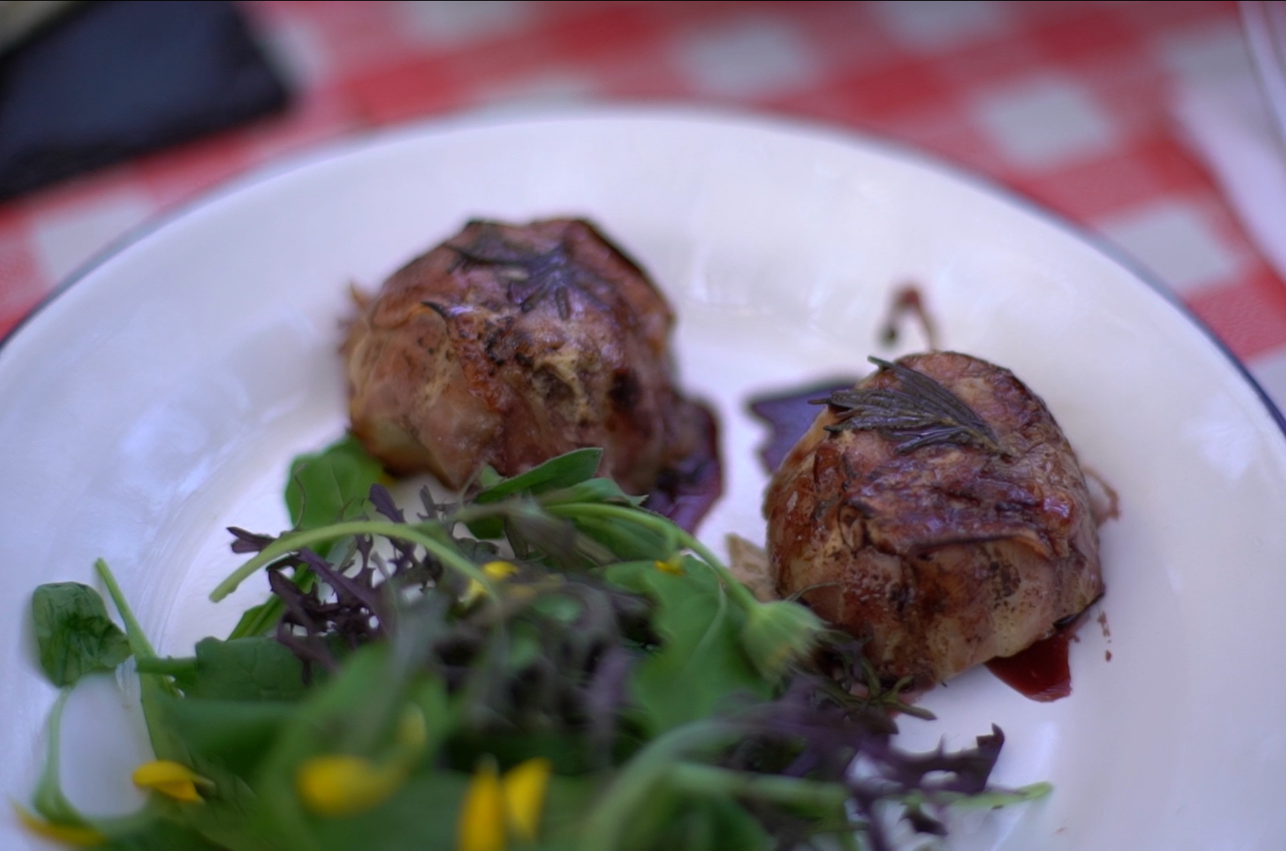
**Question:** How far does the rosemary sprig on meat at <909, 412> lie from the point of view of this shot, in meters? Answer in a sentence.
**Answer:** In camera coordinates, the rosemary sprig on meat at <909, 412> has a depth of 0.320m.

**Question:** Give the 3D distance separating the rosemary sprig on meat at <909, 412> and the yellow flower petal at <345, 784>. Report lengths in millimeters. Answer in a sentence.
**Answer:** Going straight from the rosemary sprig on meat at <909, 412> to the yellow flower petal at <345, 784> covers 135mm.

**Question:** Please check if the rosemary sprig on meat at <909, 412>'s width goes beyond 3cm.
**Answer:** Nope

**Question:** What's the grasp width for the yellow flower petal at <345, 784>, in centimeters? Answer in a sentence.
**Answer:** The width of the yellow flower petal at <345, 784> is 0.9cm.

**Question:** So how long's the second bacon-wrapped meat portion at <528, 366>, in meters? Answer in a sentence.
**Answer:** The actual length of the second bacon-wrapped meat portion at <528, 366> is close to 0.078m.

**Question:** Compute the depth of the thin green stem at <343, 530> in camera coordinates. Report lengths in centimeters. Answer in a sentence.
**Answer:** The thin green stem at <343, 530> appears at a camera distance of 29.1cm.

